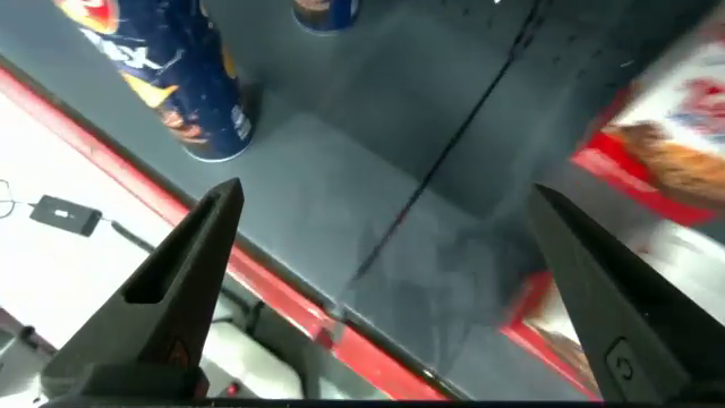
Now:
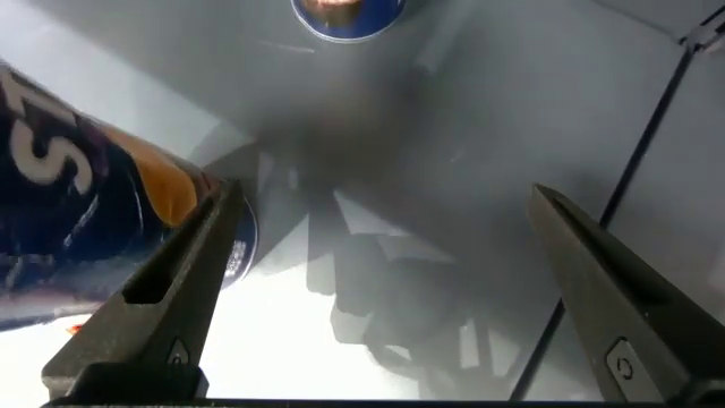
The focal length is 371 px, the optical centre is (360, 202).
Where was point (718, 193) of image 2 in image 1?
[534, 137]
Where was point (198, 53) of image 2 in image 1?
[228, 36]
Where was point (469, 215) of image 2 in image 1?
[385, 138]
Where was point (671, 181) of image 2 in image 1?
[508, 129]
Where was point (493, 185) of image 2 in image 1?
[401, 122]
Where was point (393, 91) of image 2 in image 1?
[347, 66]
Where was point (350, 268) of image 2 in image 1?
[309, 160]
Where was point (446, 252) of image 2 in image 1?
[369, 156]
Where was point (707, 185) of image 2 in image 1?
[528, 132]
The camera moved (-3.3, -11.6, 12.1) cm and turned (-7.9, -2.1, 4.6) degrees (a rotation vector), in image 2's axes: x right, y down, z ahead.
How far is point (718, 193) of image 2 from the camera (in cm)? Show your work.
Same point in image 1: (534, 137)
Lens distortion: small
With the camera's turn undone = (534, 137) rotated by (7.9, 2.1, -4.6) degrees = (550, 66)
Disparity in x = 550 - 718 = -168 px
Pixels from centre = 550 - 360 = 190 px
Depth = (focal length * move right - pixels from centre * move ahead) / disparity = (371 * (-3.3) - 190 * 12.1) / (-168) = (-1224.3 - 2299) / (-168) = -3523.3 / (-168) = 21.0 cm
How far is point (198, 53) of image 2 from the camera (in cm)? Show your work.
Same point in image 1: (228, 36)
Lens distortion: small
With the camera's turn undone = (228, 36) rotated by (7.9, 2.1, -4.6) degrees = (218, -15)
Disparity in y = -15 - 53 = -68 px
Pixels from centre = -15 - 202 = -217 px
Depth = (focal length * move down - pixels from centre * move ahead) / disparity = (371 * (-11.6) - (-217) * 12.1) / (-68) = (-4303.6 - (-2625.7)) / (-68) = -1677.9 / (-68) = 24.7 cm
